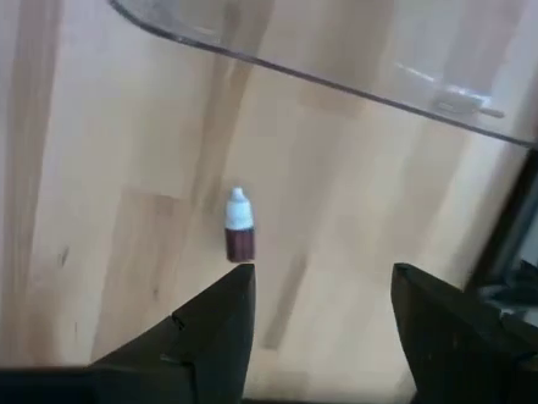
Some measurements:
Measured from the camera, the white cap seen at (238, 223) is 9.8 inches away.
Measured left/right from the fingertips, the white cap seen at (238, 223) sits 1.8 inches left.
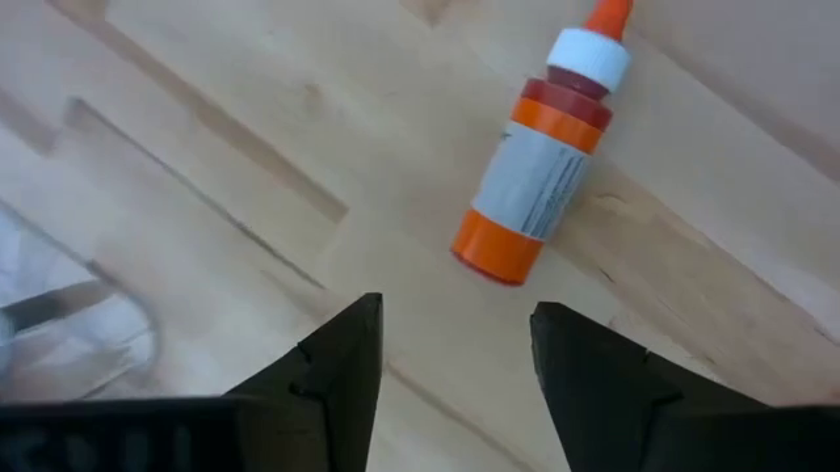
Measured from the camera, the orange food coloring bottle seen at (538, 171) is 6.1 inches away.
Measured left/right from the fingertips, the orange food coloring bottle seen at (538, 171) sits 1.2 inches right.
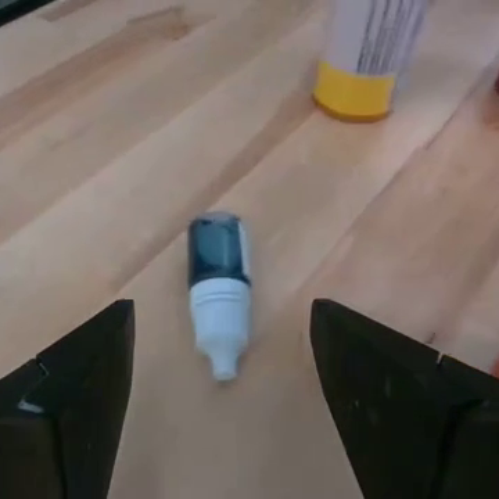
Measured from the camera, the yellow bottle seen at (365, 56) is 6.7 inches away.
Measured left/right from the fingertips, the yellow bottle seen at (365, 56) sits 2.2 inches right.
